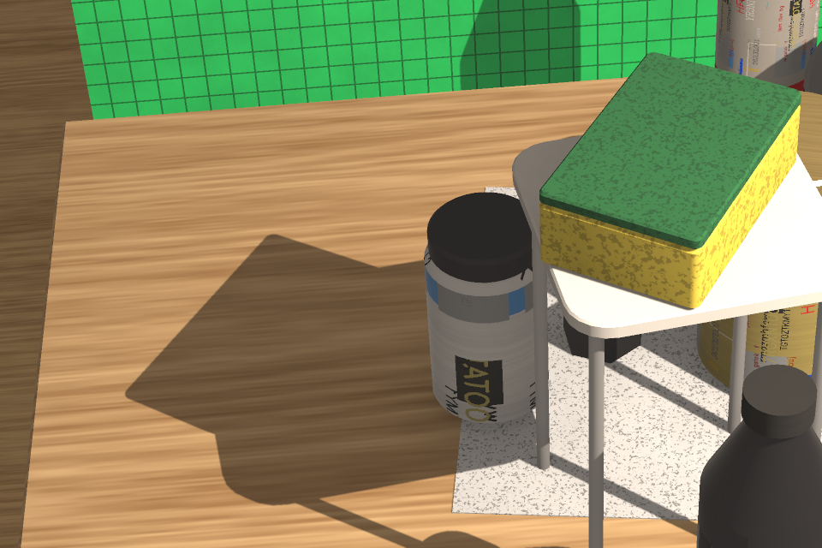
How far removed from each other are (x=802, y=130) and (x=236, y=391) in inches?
13.12

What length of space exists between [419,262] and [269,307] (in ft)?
0.300

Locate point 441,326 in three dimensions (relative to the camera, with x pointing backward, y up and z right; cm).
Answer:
(-109.3, -2.7, 1.5)

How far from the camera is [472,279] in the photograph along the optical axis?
1.062 meters

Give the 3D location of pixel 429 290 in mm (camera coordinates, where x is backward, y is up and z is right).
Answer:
(-1089, -8, 9)

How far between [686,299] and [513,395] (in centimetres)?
23.7

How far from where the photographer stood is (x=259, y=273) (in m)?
1.235

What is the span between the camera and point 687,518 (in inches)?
42.27

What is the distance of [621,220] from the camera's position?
2.890ft

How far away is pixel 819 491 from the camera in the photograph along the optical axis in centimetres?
88.6

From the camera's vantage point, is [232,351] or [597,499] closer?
[597,499]

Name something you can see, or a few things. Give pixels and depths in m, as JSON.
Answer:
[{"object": "sponge", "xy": [670, 178], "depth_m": 0.897}]

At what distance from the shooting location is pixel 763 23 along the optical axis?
1245 millimetres

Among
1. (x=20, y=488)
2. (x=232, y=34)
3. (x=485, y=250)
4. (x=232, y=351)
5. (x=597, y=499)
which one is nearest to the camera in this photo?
(x=597, y=499)

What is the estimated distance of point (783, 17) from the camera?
4.075 ft

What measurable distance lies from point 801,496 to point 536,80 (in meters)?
0.738

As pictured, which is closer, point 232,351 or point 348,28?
point 232,351

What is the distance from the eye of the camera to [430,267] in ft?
3.548
